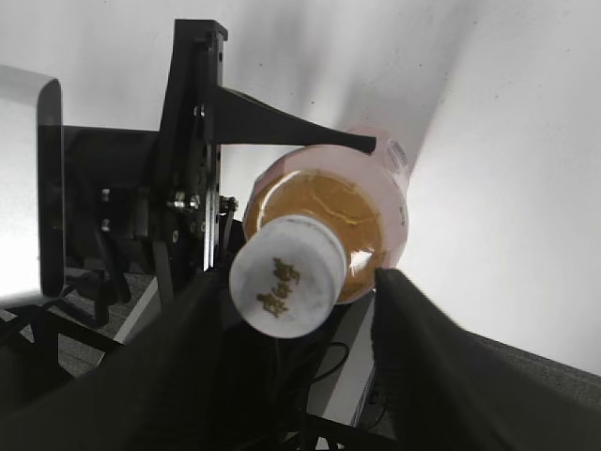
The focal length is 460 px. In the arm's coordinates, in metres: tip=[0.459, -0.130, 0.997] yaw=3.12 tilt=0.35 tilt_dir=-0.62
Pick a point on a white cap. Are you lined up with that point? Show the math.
White cap: at (286, 274)
Where the gripper would land: (298, 304)
Gap right in the picture ≈ -0.003 m
Gap up in the picture ≈ 0.009 m
Picture right, in the arm's axes = (cos(yaw), sin(yaw)) = (cos(3.12), sin(3.12)) = (-1.000, 0.022)
Picture up, in the arm's axes = (-sin(yaw), cos(yaw)) = (-0.022, -1.000)
Move = gap right × picture right + gap up × picture up = -0.003 × (-1.000, 0.022) + 0.009 × (-0.022, -1.000) = (0.003, -0.009) m
Target = tip + move = (0.459, -0.130) + (0.003, -0.009) = (0.462, -0.139) m
Distance to move = √(0.003² + (-0.009)²) = 0.009 m
Lined up (within 0.02 m)? 0.009 < 0.02, so yes
